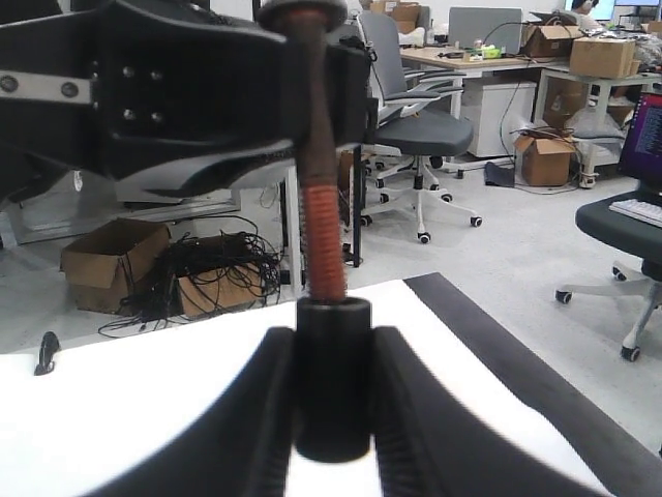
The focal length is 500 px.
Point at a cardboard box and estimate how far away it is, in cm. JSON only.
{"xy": [545, 155], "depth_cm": 318.9}
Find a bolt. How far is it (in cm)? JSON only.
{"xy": [7, 82], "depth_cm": 14.6}
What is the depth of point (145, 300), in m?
2.00
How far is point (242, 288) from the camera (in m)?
1.99
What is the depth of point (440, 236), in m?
2.62
